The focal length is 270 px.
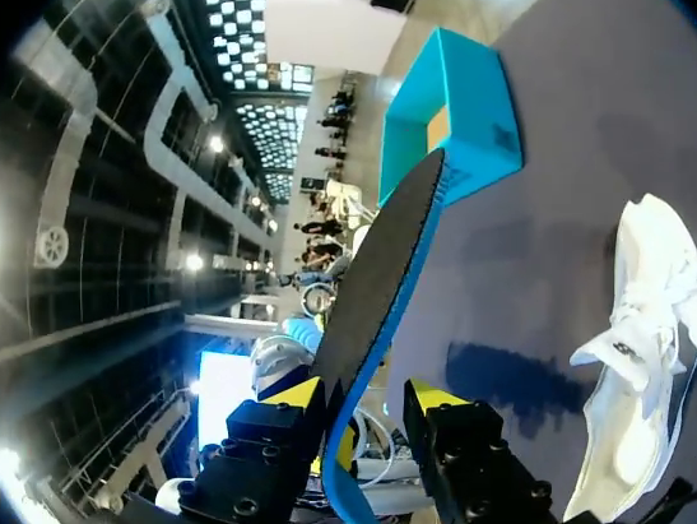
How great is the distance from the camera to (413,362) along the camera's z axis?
2.284 feet

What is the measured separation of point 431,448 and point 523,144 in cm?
44.4

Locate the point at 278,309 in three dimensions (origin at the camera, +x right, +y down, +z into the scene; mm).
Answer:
(-1933, 1270, 7107)

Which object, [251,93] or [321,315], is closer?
[321,315]

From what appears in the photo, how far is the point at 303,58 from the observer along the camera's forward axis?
4.455 metres

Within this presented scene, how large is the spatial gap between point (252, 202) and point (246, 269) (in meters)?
2.146

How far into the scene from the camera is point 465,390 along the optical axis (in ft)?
1.419

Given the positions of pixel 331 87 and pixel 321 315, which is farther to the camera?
pixel 331 87

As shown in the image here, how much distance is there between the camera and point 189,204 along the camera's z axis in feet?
20.051

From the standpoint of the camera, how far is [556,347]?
252mm

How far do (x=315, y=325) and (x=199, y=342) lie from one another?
17.658 ft

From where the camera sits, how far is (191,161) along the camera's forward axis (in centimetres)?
587.3

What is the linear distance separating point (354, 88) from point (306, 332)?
628.2cm

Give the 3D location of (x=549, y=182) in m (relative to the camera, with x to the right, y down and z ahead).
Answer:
(0.276, -0.117, 0.285)

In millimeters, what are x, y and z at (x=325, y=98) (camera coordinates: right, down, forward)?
(-681, -4442, 6313)

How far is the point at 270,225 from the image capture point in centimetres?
812.3

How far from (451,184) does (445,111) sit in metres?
0.295

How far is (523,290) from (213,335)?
7684 mm

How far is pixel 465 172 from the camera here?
0.406 m

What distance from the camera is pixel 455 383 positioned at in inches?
18.66

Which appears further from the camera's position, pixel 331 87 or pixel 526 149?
pixel 331 87

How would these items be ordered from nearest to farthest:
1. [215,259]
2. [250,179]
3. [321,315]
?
[321,315] < [215,259] < [250,179]

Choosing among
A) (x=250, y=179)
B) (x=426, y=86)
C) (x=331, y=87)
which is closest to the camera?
(x=426, y=86)
